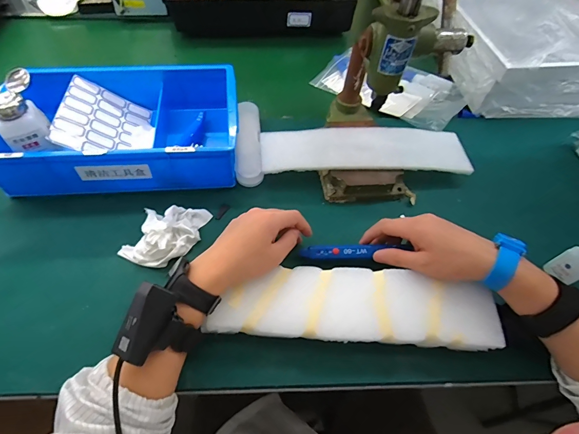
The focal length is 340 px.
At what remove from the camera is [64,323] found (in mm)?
399

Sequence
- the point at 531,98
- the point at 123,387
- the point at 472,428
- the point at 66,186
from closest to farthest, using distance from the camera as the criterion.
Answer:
the point at 123,387 < the point at 66,186 < the point at 531,98 < the point at 472,428

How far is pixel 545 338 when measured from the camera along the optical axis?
38.1 cm

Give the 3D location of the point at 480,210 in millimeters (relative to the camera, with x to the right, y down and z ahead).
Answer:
(294, -11, 545)

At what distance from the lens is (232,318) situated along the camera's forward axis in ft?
1.243

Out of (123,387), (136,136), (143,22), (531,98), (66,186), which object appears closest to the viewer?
(123,387)

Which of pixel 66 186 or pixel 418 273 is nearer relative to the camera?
pixel 418 273

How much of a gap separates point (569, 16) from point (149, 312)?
833 mm

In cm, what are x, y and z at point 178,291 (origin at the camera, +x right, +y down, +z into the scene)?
(-11.2, 7.5, 33.5)

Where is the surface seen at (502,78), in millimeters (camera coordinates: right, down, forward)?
(342, -223, 570)

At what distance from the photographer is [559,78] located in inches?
23.42

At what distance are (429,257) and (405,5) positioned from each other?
273 mm

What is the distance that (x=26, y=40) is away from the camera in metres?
0.737

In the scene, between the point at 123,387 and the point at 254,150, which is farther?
the point at 254,150

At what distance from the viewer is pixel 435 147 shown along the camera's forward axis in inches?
21.81

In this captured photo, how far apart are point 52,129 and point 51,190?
0.088 metres

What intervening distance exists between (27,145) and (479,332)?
1.998 ft

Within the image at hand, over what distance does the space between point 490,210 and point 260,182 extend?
1.170 ft

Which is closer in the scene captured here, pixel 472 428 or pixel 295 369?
pixel 295 369

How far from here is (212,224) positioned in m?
0.484

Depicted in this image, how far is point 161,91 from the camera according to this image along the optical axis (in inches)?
21.70

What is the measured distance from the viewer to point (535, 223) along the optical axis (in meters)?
0.528

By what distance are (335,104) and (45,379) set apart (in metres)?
0.551
